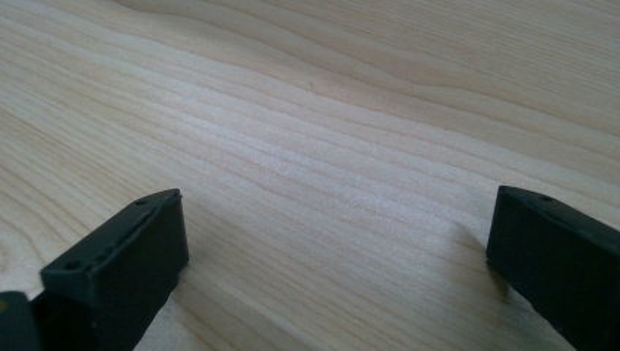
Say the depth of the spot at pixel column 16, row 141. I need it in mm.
Estimated at 116 millimeters.
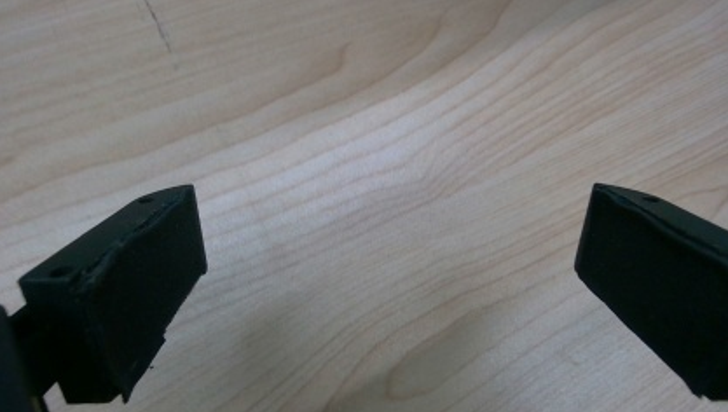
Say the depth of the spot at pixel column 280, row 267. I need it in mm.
Estimated at 120 millimeters.
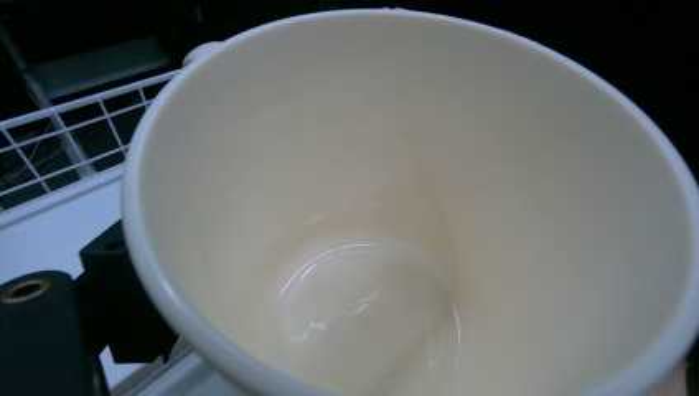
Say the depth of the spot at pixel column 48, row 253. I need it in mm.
Estimated at 196 millimeters.
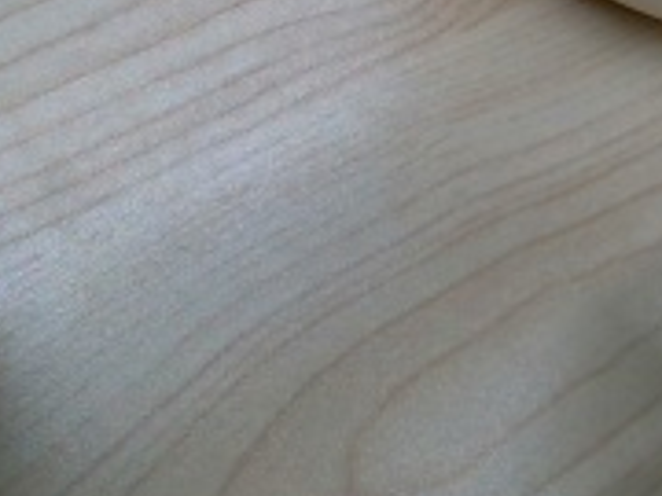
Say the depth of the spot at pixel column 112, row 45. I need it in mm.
Estimated at 111 millimeters.
